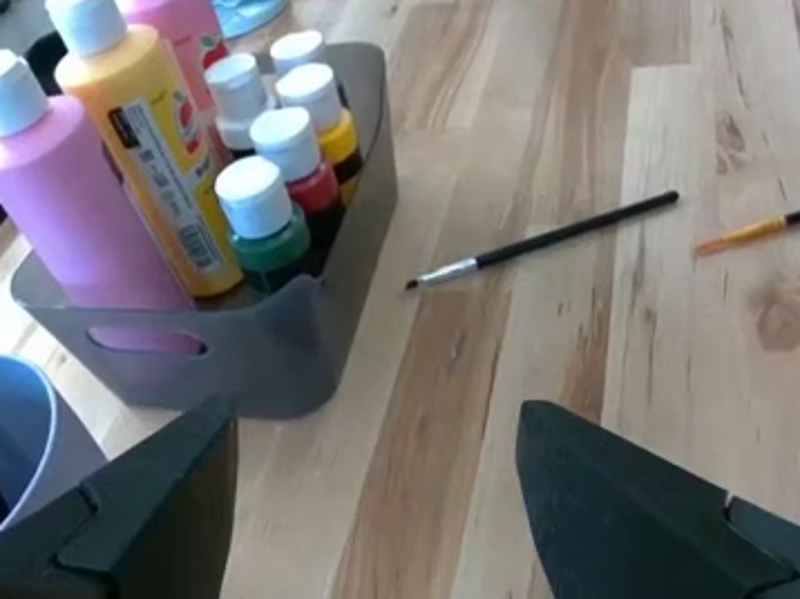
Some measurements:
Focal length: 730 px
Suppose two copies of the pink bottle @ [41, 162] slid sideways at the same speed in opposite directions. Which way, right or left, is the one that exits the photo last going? right
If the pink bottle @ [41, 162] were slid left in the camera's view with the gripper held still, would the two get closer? no
